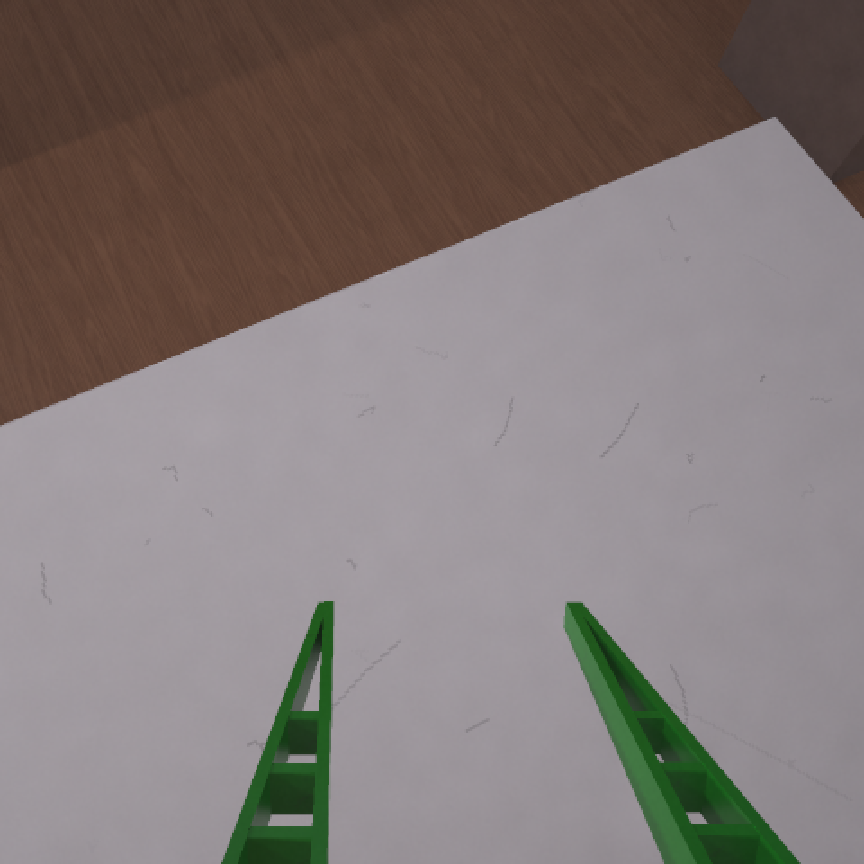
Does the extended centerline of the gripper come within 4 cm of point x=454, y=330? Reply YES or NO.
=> YES
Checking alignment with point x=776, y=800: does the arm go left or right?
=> Right
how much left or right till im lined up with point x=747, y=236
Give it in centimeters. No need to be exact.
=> Right: 13 cm
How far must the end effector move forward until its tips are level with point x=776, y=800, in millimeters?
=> About 73 mm
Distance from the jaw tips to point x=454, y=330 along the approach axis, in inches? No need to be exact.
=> About 7 in
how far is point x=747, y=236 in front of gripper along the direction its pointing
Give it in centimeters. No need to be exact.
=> About 20 cm
